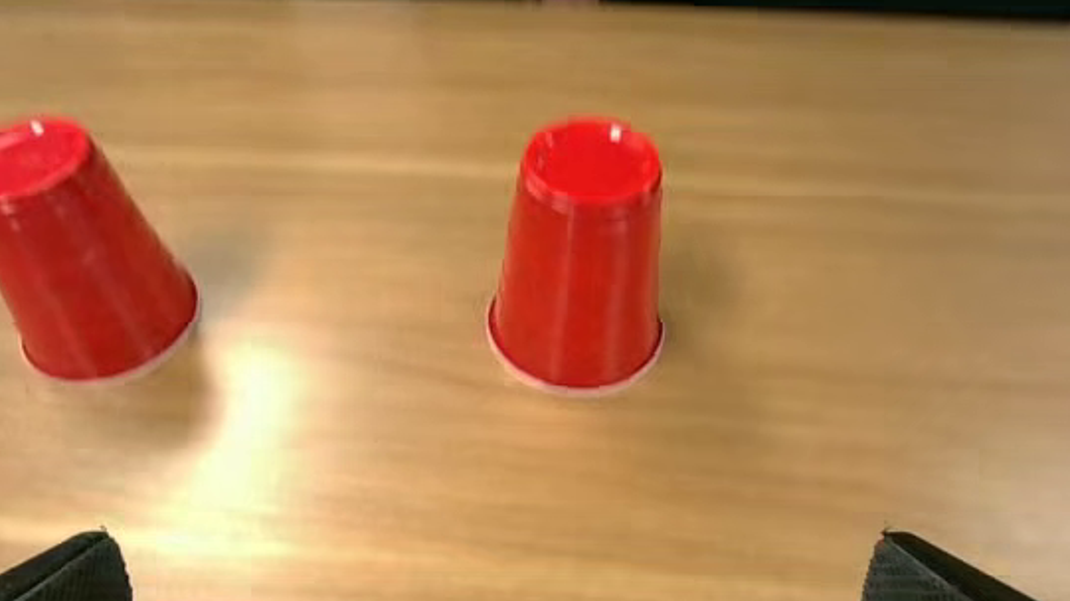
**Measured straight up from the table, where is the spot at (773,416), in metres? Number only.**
0.000

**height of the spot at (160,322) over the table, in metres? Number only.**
0.017

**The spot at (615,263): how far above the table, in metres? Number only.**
0.079

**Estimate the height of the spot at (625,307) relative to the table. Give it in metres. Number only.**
0.049

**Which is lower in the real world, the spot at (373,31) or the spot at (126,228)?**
spot at (373,31)

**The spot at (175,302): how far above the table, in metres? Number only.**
0.017

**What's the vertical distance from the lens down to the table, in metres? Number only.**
0.325

